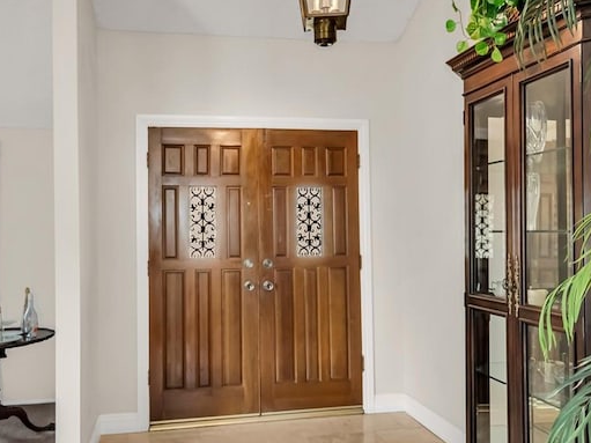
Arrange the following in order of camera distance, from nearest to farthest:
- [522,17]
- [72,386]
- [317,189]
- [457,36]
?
[522,17]
[72,386]
[457,36]
[317,189]

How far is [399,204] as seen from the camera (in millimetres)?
3846

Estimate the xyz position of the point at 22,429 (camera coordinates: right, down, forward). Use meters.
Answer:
(-1.89, 1.44, 3.35)

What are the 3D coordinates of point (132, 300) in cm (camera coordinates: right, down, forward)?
(-114, 55, 342)

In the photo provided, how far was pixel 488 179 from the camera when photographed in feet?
7.01

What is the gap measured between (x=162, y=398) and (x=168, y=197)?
56.1 inches

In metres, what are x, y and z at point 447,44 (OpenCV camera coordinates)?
(0.96, -1.13, 3.28)

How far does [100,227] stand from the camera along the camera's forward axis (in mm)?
3378

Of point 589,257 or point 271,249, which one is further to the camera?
point 271,249

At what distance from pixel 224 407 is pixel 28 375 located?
1646 mm

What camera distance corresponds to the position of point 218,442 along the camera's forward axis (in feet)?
10.5

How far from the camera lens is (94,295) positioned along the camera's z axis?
3.15m

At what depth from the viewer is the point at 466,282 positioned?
2.22m

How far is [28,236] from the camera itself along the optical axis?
3874mm

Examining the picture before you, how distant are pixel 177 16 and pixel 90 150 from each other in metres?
1.14

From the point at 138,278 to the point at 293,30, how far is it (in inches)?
82.6

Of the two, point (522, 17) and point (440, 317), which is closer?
point (522, 17)

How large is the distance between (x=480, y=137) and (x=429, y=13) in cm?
168

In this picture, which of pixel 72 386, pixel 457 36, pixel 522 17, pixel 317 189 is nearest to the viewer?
pixel 522 17

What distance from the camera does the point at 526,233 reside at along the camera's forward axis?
190 centimetres

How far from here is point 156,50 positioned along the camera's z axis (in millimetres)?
3539

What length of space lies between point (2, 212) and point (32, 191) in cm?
28

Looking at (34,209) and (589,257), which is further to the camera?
(34,209)
